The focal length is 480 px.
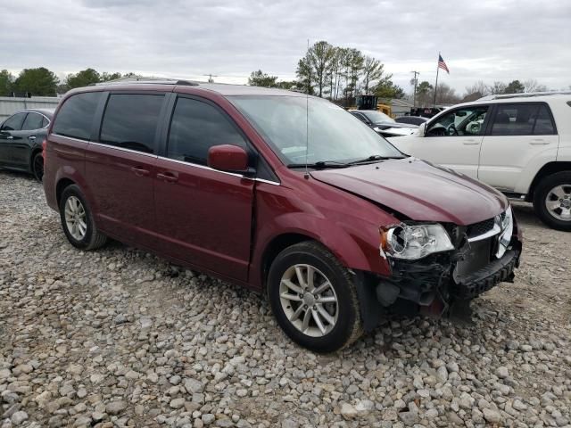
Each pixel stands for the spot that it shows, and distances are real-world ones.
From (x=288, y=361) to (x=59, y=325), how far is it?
1792 mm

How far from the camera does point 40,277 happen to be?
452 cm

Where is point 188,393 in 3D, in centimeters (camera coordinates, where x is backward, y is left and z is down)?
(-285, 57, 106)

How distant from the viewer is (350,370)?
3096 mm

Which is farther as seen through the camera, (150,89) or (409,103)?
(409,103)

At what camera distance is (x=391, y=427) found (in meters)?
2.61

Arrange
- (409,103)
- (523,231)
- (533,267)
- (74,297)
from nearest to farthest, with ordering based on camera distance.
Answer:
1. (74,297)
2. (533,267)
3. (523,231)
4. (409,103)

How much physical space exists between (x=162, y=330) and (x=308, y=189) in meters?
1.53

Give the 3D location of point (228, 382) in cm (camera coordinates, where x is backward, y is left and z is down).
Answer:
(-298, 35, 103)

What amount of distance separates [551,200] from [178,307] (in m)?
5.30

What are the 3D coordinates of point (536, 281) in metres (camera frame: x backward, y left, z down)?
(-4.57, -2.37, 0.64)

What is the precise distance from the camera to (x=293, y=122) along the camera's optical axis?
12.7 ft

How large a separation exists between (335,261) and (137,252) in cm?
292

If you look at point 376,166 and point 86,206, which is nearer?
point 376,166

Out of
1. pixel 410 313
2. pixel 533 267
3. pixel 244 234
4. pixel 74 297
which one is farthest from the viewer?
pixel 533 267

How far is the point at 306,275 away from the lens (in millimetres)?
3209

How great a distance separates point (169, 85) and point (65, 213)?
7.01 feet

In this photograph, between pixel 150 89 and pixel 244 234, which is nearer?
pixel 244 234

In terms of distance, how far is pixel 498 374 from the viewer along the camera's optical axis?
10.1 ft

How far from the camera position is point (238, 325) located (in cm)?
363

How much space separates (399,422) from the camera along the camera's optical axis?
2.65 metres

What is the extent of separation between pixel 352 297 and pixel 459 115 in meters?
5.55

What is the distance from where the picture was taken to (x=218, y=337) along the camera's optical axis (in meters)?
3.47
